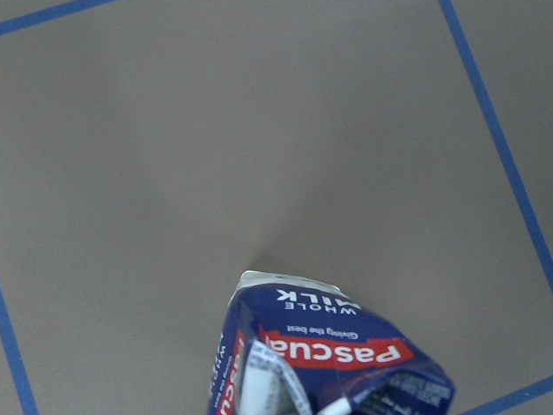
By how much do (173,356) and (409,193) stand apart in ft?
0.710

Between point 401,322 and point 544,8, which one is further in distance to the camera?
point 544,8

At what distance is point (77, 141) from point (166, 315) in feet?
0.485

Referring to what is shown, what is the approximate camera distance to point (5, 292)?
299 millimetres

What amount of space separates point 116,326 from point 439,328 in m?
0.242

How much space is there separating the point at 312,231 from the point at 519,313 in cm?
17.3

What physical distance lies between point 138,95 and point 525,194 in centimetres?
31.3

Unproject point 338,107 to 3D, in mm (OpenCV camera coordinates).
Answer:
(49, -79, 322)

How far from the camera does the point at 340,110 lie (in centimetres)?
32.2

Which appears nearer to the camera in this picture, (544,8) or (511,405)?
(511,405)

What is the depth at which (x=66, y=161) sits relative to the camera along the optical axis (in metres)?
0.309

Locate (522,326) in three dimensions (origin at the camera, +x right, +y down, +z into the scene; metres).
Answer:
(0.191, 0.092, 0.315)

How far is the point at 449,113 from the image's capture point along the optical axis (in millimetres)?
326

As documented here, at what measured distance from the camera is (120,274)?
0.304 metres

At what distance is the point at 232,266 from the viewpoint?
1.012 feet

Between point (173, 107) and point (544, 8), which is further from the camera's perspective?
point (544, 8)

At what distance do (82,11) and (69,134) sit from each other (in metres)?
0.098

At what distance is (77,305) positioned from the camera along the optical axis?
0.301m

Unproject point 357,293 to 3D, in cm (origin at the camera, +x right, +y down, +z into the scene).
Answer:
(6.2, 6.6, 31.1)

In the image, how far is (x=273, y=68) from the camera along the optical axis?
32.2cm

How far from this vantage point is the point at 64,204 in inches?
12.05
